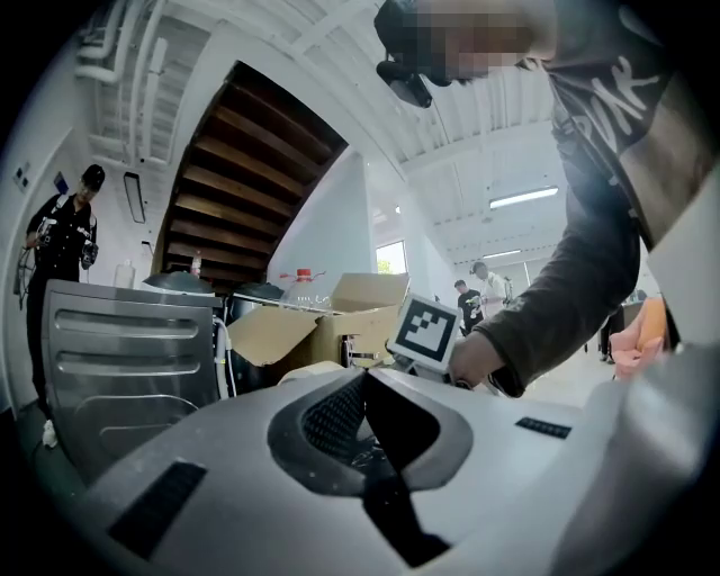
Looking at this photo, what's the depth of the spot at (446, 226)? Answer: 335.2 centimeters.
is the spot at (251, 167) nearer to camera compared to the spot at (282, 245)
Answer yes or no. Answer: Yes.
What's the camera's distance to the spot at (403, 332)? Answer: 17.2 centimeters.
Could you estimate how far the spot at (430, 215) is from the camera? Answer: 302.3 centimeters.
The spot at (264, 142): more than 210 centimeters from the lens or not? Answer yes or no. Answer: No.
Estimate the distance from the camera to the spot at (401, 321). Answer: 17.6 centimeters.
